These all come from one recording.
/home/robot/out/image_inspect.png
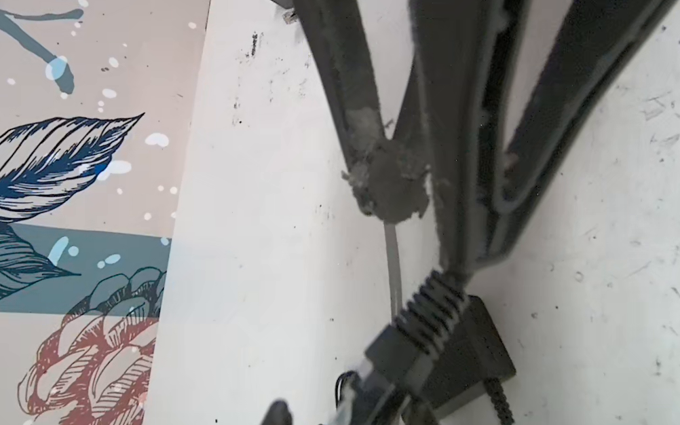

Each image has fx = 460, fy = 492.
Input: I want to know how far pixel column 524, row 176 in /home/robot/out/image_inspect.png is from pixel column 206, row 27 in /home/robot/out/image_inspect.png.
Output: 63.7 cm.
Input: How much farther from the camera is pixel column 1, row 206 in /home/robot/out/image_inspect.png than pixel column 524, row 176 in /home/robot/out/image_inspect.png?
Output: 39.6 cm.
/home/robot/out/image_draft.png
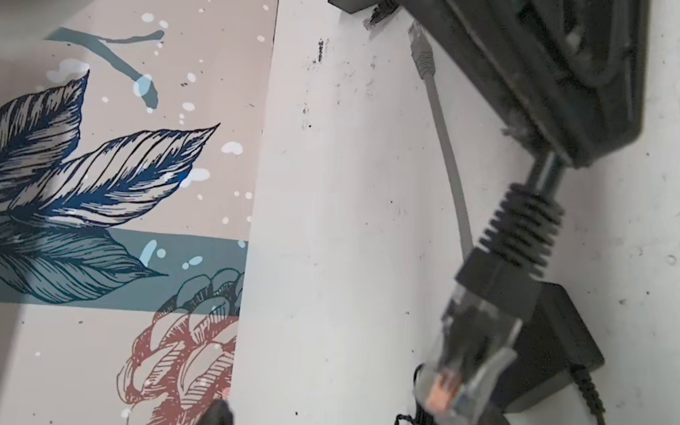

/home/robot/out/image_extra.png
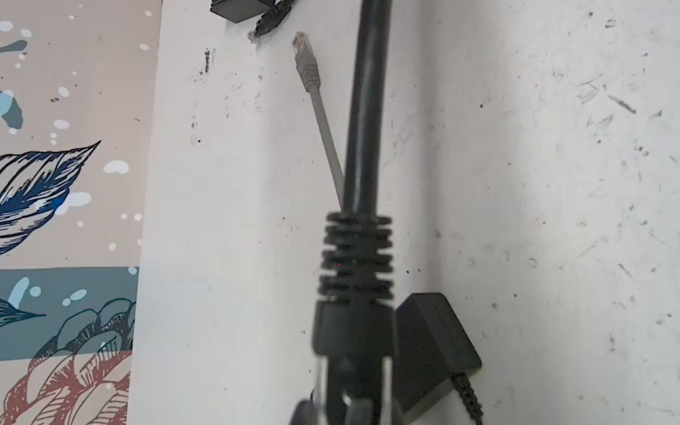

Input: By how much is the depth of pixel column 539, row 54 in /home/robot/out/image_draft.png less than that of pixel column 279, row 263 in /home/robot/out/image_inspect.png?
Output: 28.0 cm.
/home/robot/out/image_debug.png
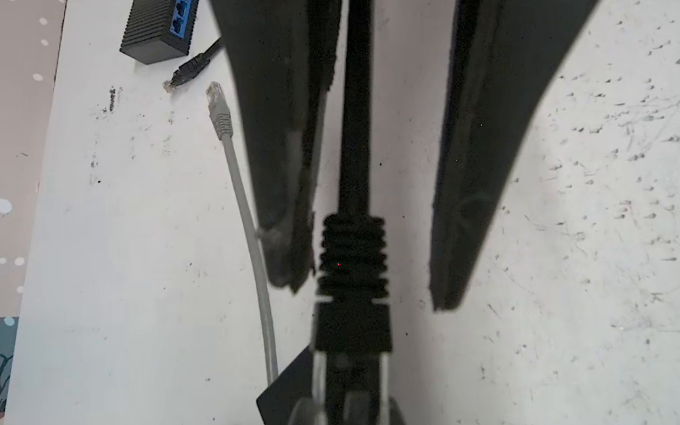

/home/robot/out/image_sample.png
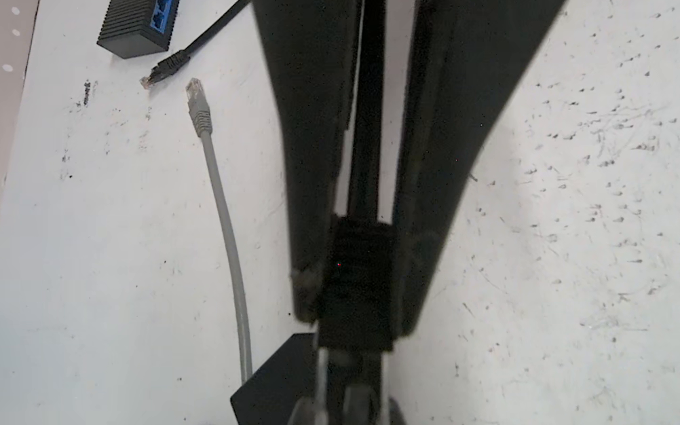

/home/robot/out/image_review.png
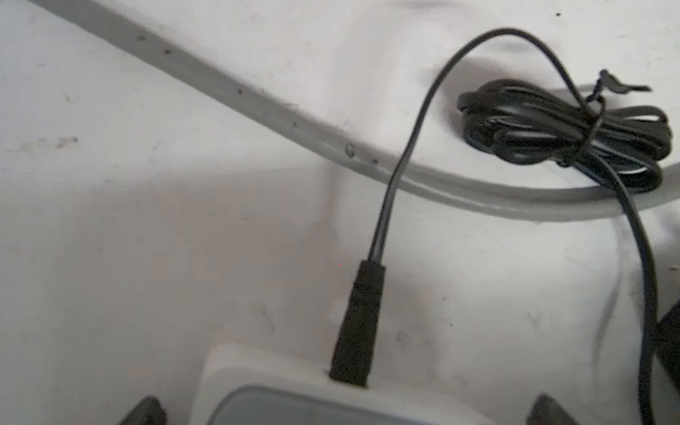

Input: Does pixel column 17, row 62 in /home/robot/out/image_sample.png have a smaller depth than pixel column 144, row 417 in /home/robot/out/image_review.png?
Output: No.
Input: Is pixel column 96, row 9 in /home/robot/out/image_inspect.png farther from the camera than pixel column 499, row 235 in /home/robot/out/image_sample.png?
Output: Yes.
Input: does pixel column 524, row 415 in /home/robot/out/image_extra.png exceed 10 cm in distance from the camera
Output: Yes.
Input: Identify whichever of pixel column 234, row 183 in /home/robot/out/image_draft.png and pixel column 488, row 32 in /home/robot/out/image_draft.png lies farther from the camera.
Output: Pixel column 234, row 183 in /home/robot/out/image_draft.png.
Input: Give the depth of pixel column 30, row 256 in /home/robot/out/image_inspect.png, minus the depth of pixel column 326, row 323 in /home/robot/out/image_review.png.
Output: 38.4 cm.
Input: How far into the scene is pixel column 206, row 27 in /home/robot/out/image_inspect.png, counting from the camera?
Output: 63.1 cm.
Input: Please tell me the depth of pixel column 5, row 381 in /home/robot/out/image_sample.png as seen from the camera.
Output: 41.6 cm.
